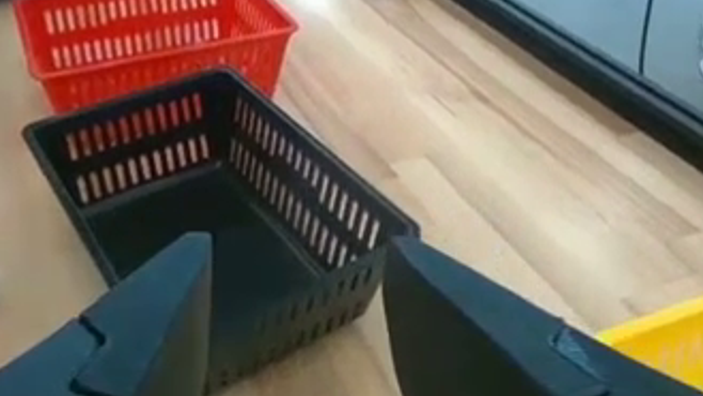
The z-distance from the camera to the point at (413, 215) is 14 inches.
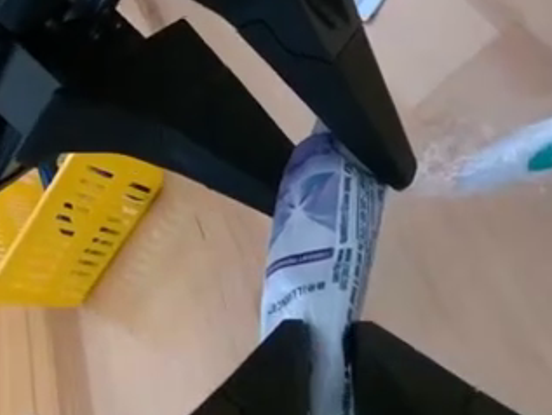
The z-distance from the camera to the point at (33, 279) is 11 inches.
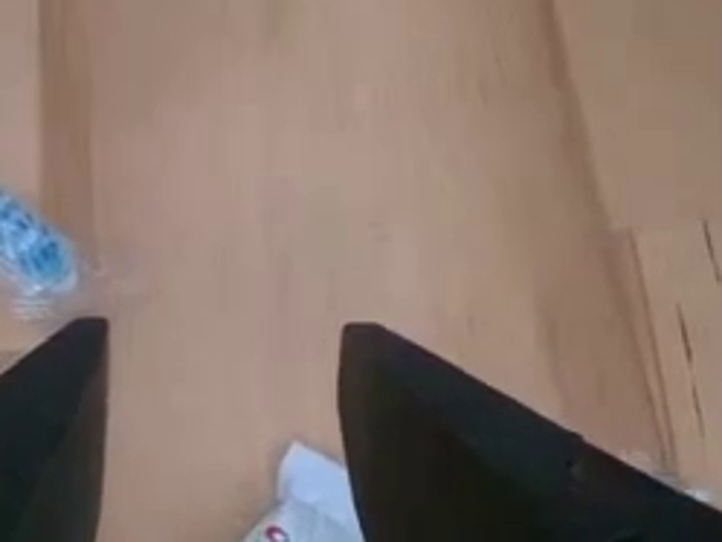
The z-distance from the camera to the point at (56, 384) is 3 inches.
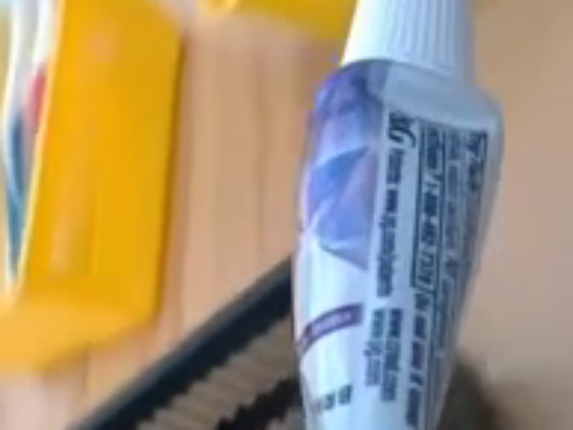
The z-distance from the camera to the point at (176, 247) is 13 inches.
